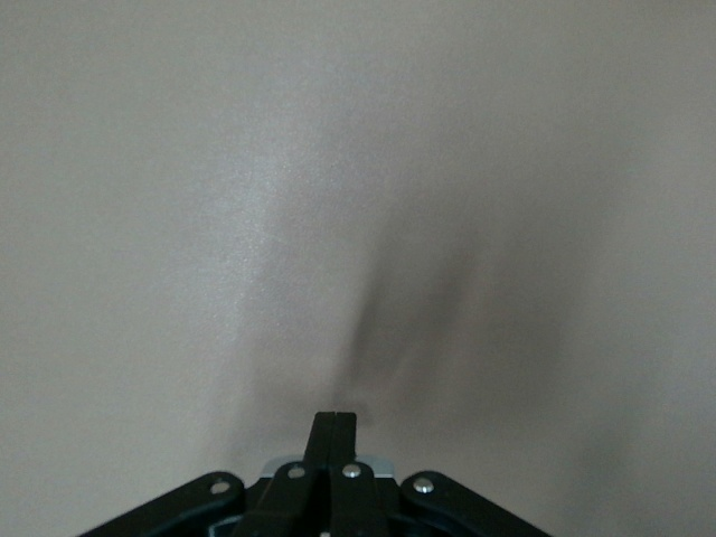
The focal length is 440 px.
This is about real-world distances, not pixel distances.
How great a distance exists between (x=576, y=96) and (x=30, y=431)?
9.99 inches

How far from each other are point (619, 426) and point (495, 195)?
0.107m

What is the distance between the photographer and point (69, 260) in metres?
0.169

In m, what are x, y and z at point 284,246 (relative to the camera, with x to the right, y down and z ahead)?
(-0.030, -0.010, 0.169)

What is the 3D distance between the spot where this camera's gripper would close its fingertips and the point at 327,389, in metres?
0.018

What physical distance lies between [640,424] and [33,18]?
0.934ft

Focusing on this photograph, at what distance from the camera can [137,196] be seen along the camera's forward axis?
0.550 feet

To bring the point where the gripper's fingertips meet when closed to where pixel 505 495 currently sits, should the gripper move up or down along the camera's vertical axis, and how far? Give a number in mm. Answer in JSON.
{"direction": "down", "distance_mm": 29}

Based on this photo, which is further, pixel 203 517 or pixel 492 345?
pixel 492 345

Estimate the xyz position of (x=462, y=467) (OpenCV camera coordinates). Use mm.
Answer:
(41, 79, 176)

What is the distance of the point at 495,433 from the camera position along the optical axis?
175 mm

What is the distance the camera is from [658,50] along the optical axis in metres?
0.164

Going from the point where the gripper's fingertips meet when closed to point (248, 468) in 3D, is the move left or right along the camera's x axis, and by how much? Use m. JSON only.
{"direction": "left", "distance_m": 0.036}

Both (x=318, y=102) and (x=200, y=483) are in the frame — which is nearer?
(x=200, y=483)

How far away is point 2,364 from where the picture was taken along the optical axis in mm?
172

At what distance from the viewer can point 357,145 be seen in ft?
0.546

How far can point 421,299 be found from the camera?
171 millimetres

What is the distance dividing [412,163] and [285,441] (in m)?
0.121

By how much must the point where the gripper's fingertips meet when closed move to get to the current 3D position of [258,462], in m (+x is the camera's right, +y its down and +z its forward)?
(-0.031, 0.015, 0.011)

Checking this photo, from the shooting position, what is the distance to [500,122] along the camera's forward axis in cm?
16.6

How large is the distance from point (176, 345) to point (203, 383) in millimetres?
19

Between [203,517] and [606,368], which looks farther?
[606,368]

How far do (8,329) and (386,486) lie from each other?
0.527 feet

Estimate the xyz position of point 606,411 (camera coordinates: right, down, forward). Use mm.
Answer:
(99, 56, 174)

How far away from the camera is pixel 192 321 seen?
17.1cm
